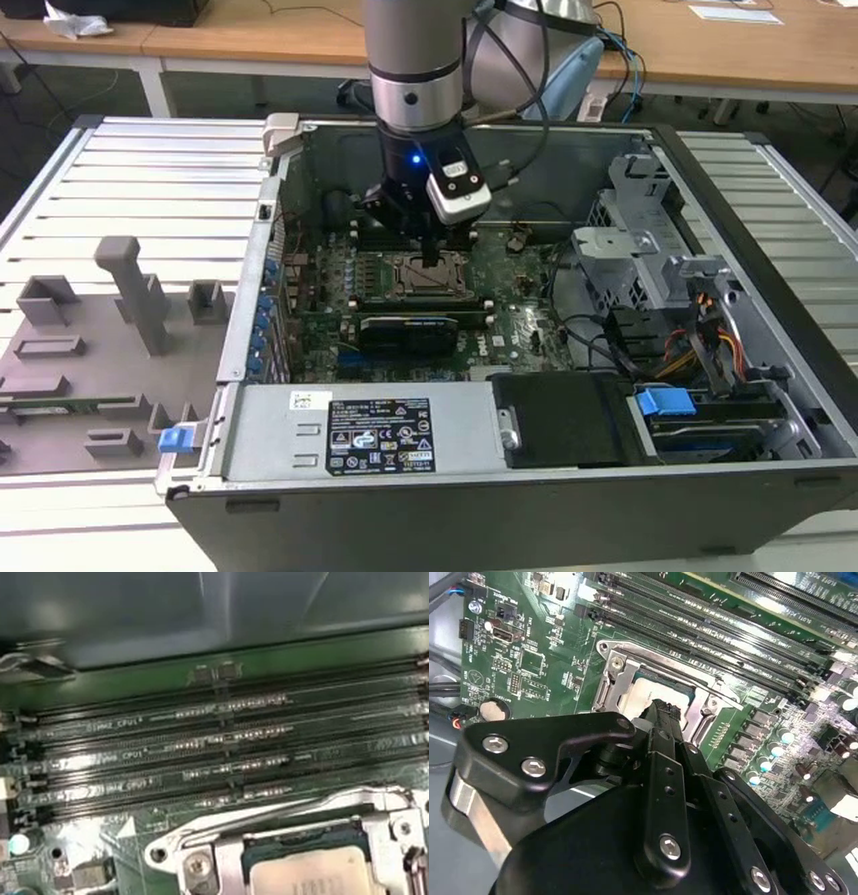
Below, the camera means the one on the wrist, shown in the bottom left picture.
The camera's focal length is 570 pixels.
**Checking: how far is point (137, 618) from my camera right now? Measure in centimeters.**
~15.9cm

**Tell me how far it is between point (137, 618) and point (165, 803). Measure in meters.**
~0.063m

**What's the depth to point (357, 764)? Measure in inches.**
~7.4in

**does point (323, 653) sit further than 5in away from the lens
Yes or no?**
yes

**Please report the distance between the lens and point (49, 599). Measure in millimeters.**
~135mm

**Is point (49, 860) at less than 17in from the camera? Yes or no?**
yes

